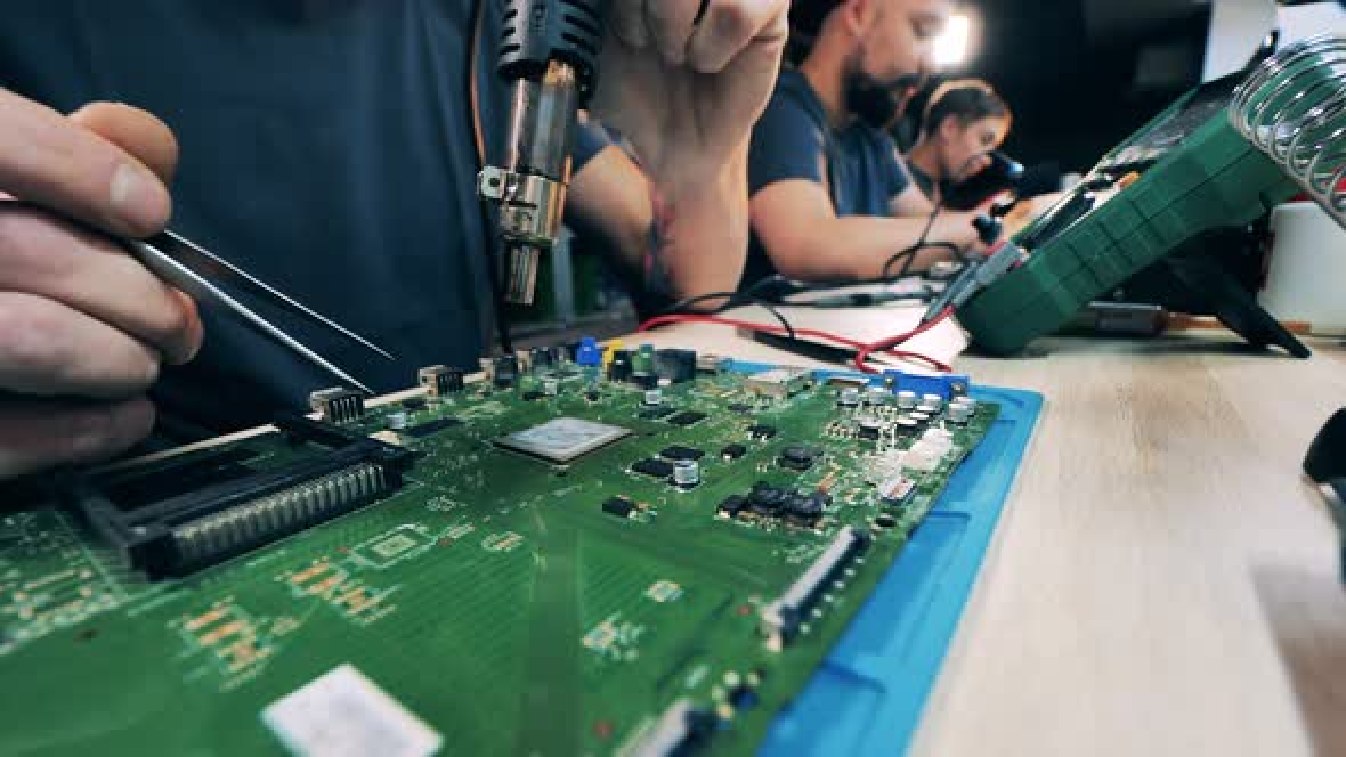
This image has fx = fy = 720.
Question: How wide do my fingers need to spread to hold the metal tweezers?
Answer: My estimate is 0.8 cm.

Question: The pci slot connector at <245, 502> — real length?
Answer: Estimated 5.8 cm.

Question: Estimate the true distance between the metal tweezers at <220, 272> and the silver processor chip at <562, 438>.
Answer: I'd say 8.2 cm.

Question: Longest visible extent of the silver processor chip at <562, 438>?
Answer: My estimate is 3.2 cm.

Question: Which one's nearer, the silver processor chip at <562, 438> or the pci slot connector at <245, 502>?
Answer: The pci slot connector is closer.

